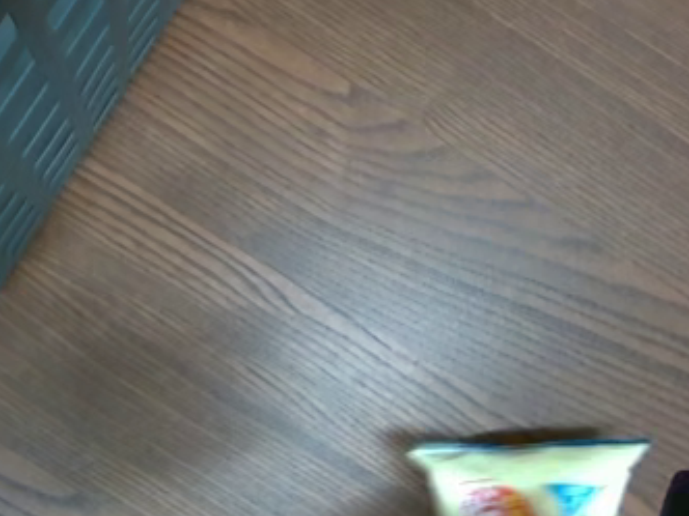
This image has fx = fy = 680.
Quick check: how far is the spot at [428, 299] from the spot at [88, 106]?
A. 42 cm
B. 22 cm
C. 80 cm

B

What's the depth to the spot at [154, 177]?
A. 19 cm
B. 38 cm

B

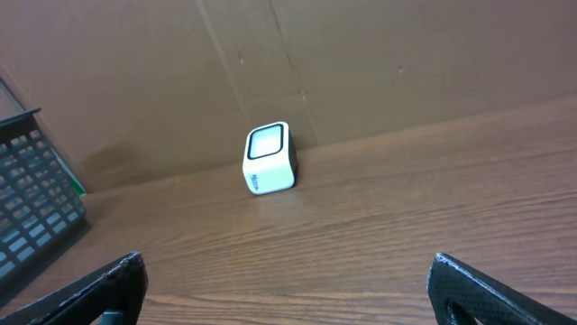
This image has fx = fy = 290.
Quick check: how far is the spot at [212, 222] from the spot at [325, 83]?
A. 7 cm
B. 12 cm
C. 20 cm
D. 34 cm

D

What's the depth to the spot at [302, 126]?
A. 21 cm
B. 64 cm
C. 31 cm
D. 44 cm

B

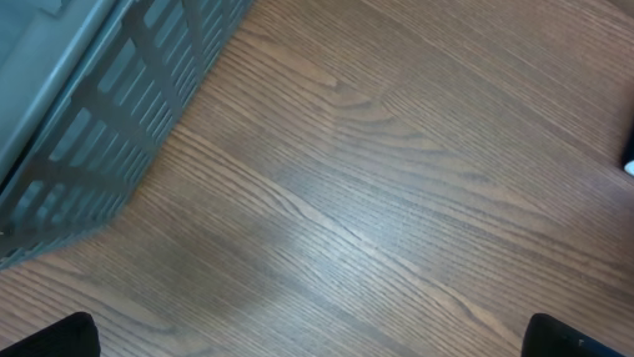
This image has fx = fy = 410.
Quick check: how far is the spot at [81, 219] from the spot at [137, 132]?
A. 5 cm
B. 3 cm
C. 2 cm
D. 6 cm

D

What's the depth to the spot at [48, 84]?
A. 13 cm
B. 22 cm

A

